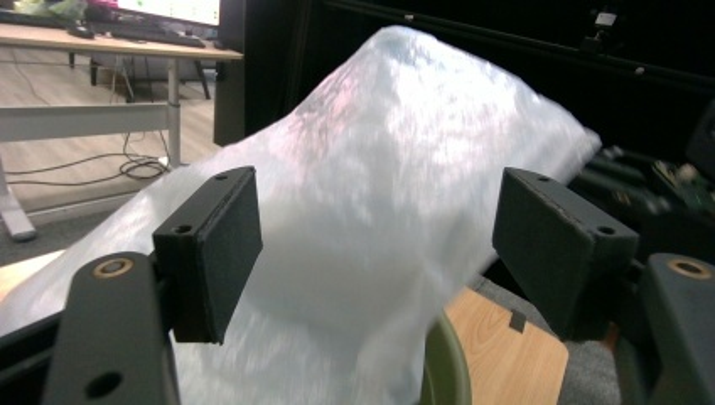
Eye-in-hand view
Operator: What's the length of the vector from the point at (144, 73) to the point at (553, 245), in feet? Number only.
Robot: 11.4
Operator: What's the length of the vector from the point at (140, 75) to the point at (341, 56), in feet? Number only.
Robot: 7.2
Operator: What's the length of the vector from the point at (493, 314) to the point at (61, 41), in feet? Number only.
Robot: 4.9
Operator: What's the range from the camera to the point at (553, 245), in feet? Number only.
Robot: 0.3
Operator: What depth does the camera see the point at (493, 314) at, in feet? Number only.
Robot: 1.8
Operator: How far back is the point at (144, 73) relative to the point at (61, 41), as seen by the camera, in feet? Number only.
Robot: 5.6
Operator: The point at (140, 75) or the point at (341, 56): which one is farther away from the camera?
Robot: point at (140, 75)
